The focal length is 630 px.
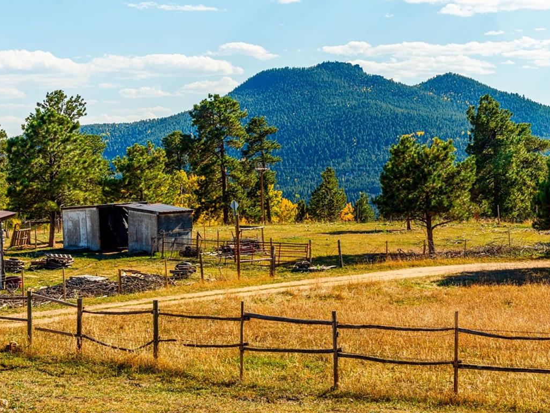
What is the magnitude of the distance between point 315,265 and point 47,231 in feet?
140

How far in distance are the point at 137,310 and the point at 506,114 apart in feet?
215

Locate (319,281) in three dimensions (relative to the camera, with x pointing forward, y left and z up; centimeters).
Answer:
(3378, -242, -403)

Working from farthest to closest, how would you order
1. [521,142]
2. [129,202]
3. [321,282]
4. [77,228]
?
1. [521,142]
2. [129,202]
3. [77,228]
4. [321,282]

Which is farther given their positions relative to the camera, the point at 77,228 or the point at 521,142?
the point at 521,142

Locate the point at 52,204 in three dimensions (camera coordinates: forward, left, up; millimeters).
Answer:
(53586, 18160, 178)

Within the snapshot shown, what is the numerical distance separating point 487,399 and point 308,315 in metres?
10.9

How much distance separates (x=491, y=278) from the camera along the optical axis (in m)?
34.0

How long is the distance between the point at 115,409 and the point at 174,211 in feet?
113

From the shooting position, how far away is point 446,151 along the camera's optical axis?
46838mm

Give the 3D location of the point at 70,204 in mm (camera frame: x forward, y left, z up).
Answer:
(56029, 17435, 140)

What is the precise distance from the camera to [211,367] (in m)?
16.7

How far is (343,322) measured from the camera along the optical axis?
22335 mm

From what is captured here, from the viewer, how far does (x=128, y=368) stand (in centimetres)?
1729

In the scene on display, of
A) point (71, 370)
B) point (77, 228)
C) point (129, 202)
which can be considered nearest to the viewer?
point (71, 370)

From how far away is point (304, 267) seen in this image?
129ft

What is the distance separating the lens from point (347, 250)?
47887mm

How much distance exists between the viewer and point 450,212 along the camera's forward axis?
4597 centimetres

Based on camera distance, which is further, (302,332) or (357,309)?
(357,309)

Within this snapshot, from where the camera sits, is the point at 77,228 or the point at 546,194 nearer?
the point at 546,194

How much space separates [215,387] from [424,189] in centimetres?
3293

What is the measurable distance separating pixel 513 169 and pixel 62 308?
58.4m

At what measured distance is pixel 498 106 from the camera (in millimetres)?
75743
